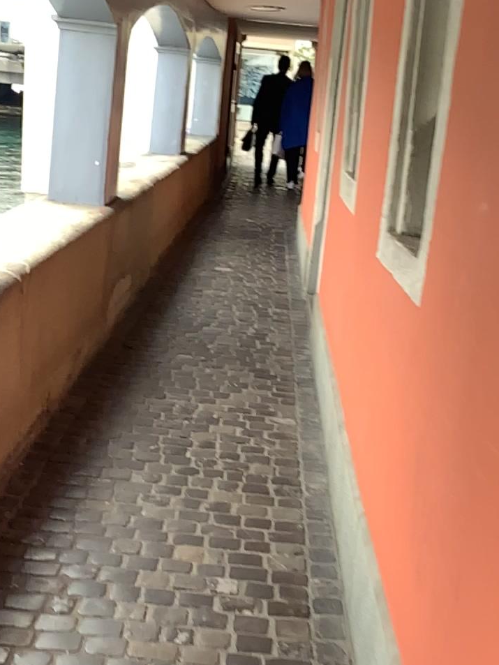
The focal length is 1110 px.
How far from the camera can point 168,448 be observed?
4.04 m

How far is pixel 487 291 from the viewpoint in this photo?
1669mm

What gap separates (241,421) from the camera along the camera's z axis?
4.40 m

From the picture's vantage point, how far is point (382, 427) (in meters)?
2.52

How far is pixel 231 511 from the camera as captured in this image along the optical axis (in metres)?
3.52

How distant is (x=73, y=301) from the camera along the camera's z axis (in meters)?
4.70

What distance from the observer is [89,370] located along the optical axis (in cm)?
491

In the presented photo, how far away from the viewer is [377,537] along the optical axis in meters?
2.36

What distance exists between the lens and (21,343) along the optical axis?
3.88m
